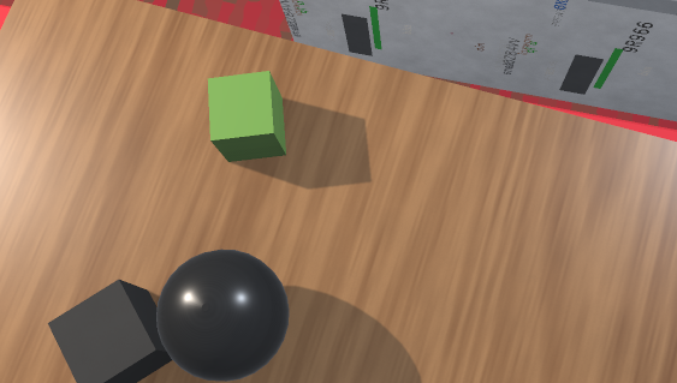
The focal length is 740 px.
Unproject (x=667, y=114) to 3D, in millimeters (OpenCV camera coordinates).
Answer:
(536, -125, 1196)

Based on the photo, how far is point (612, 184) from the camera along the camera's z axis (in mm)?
406

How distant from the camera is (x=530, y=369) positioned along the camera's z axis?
0.385m

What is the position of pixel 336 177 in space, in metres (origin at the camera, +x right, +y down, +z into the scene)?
(-0.001, -0.008, 0.425)

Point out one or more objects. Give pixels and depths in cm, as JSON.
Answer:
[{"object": "cube", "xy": [111, 339], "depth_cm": 37.1}, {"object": "ball", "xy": [223, 315], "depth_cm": 34.4}, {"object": "block", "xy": [247, 117], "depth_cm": 39.9}]

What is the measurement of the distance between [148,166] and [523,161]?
21.9 cm

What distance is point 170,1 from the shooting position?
54.18 inches

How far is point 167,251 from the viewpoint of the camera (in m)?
0.424

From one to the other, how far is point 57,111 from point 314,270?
0.190 metres

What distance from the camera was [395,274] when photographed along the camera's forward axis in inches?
15.99

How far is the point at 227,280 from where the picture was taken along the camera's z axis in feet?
1.152

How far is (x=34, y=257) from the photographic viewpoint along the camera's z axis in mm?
432

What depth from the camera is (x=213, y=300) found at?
0.346 meters
